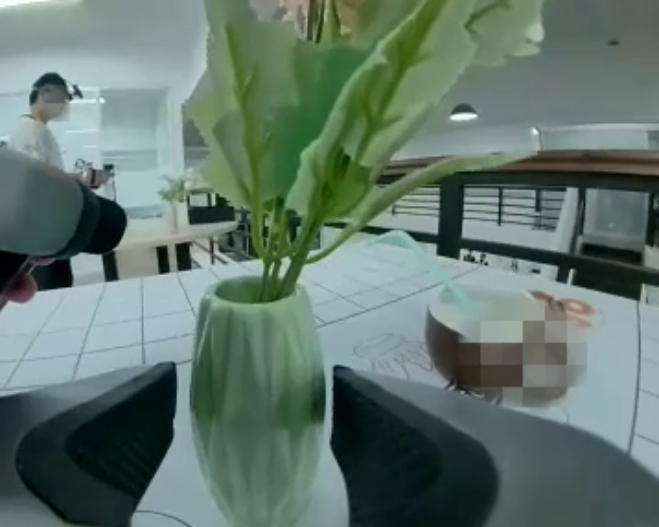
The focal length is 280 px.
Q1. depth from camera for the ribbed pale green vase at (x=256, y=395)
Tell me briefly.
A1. 82 mm, roughly.

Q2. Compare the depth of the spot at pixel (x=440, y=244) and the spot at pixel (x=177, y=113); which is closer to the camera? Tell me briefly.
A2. The spot at pixel (x=440, y=244) sits closer.

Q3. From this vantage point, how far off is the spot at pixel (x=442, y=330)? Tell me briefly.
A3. 233 mm from the camera.

